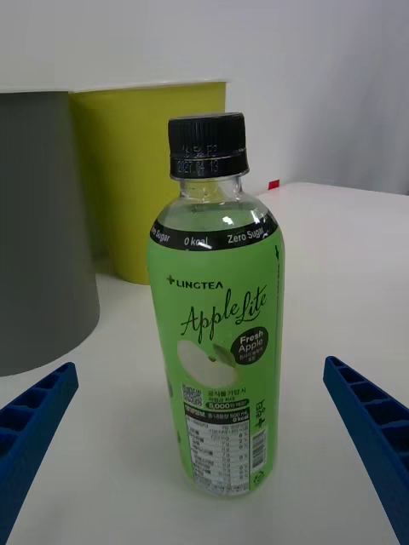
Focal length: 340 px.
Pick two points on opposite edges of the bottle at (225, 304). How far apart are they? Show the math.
Physical size ≈ 5.7 cm
Opposite edges: (154, 304), (282, 304)
Apparent size = 282 - 154 = 128 px
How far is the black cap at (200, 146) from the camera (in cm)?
12.9
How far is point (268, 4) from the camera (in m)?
0.613
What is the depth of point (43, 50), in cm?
40.5
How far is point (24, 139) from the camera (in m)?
0.239
